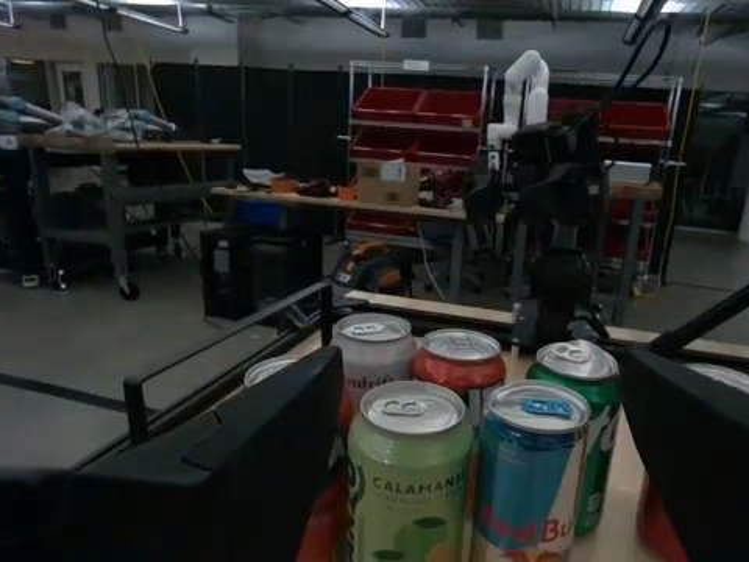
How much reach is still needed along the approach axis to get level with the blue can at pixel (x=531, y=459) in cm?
9.6 cm
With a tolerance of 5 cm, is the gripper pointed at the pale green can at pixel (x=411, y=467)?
no
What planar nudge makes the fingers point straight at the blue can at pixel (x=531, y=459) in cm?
right 3.2 cm, down 10.1 cm
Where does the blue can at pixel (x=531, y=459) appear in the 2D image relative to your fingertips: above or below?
below
